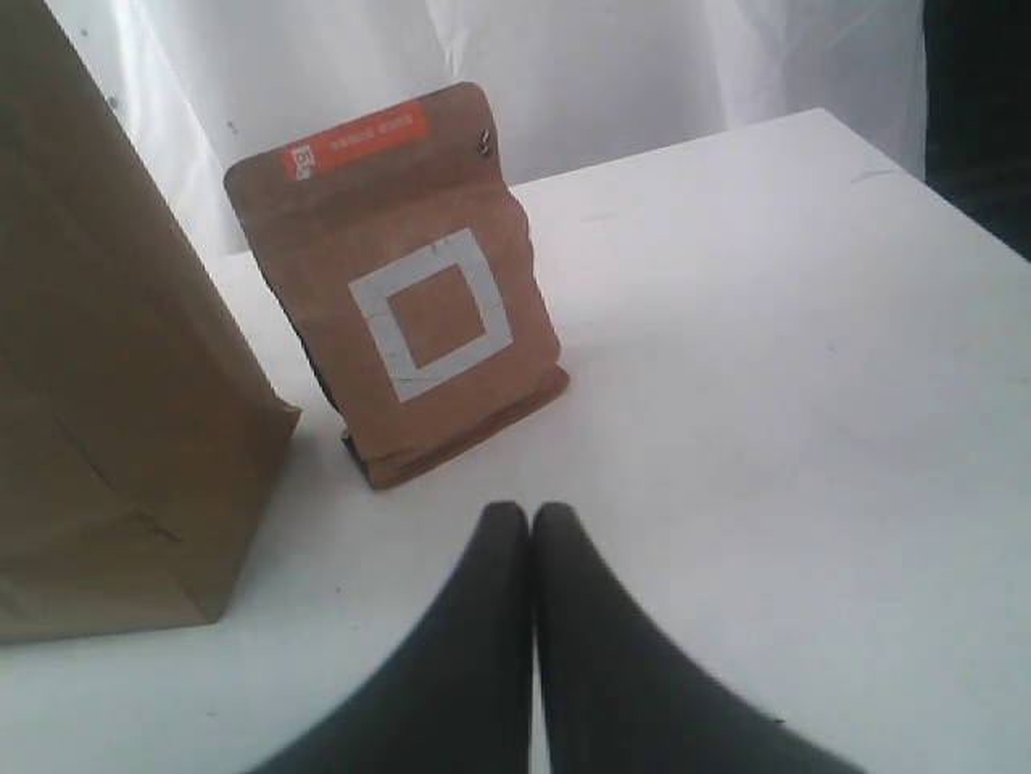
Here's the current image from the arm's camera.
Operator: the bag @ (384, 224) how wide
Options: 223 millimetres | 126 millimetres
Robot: 126 millimetres
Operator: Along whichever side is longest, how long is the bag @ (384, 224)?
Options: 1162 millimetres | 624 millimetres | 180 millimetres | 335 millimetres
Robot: 180 millimetres
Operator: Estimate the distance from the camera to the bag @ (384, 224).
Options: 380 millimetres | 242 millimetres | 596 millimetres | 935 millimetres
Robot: 380 millimetres
